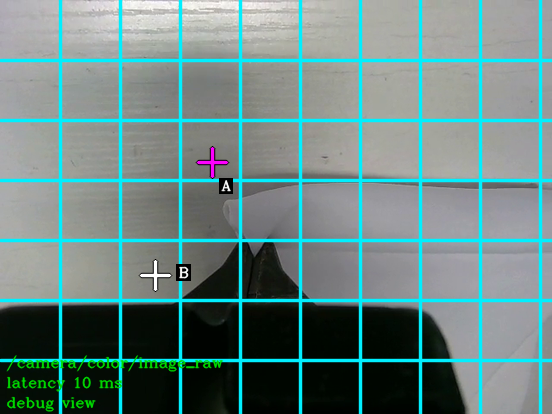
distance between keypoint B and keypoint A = 7.0 centimeters
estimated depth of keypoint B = 18.2 centimeters
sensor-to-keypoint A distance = 16.1 centimeters
